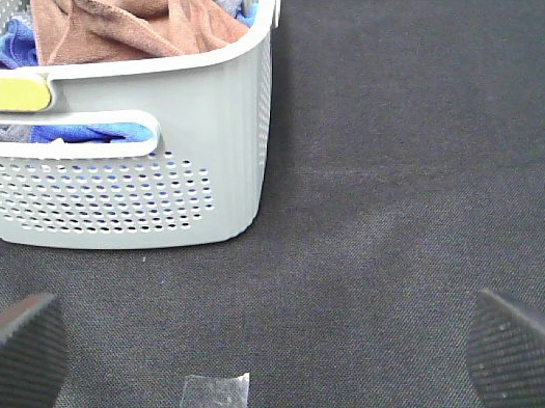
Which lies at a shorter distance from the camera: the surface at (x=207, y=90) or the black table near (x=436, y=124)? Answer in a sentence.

The surface at (x=207, y=90) is closer.

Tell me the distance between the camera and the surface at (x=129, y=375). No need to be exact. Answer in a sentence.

It's 36 cm away.

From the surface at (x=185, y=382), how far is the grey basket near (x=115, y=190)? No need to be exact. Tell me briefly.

Somewhere around 14 cm.

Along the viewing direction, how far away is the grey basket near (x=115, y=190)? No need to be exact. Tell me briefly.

Depth: 36 cm.

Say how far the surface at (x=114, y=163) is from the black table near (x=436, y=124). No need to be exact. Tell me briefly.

33 cm or so.

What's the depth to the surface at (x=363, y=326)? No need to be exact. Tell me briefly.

Somewhere near 38 cm.

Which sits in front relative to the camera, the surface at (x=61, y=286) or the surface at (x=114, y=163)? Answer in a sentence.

The surface at (x=114, y=163) is closer to the camera.

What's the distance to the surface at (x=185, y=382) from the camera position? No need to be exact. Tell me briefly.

Around 36 cm.

